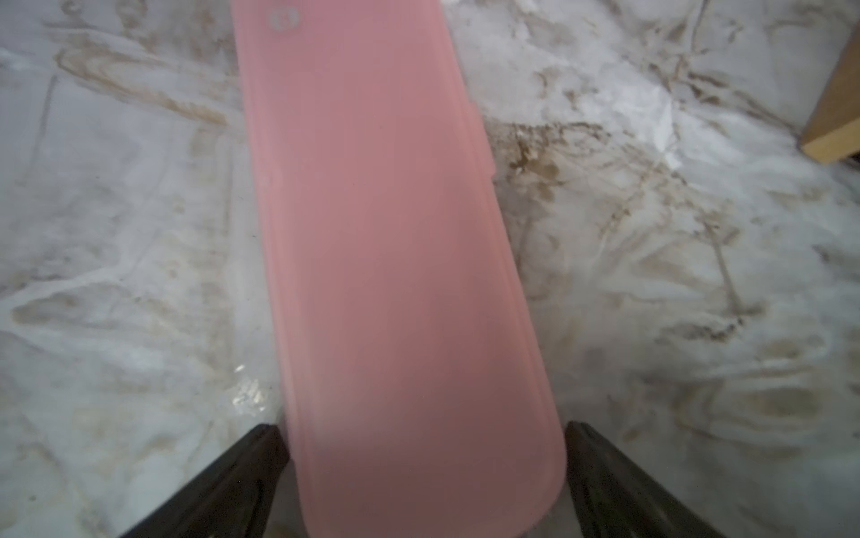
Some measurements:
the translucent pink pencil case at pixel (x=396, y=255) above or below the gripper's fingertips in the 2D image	above
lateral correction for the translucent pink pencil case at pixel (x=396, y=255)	left
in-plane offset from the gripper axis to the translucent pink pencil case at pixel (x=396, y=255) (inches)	left by 0.4, up by 1.7
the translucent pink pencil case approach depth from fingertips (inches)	1.4
